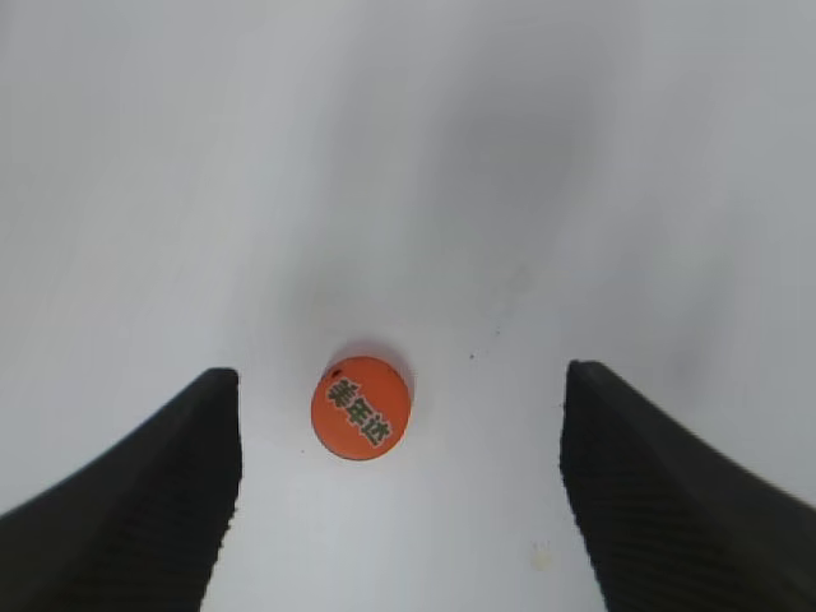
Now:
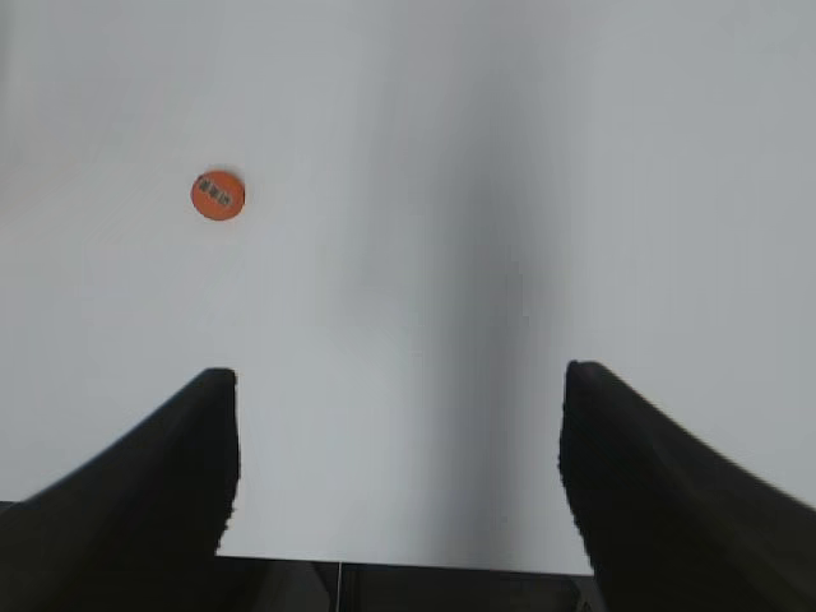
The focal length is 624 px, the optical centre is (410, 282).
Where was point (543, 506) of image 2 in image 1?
out of view
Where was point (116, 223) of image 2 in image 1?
hidden
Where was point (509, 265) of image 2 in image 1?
out of view
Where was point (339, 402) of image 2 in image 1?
out of view
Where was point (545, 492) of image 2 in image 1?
out of view
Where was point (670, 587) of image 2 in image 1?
on the gripper
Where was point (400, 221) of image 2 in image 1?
hidden
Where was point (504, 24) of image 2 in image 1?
out of view
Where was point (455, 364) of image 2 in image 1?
out of view
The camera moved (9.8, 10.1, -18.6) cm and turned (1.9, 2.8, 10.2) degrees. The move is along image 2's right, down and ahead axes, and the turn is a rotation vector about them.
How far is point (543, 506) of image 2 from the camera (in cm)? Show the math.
Match in image 1: out of view, so can't triangulate
Estimated depth ≈ 37.8 cm
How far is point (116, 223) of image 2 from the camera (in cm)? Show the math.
Match in image 1: hidden, so can't triangulate
Estimated depth ≈ 36.9 cm
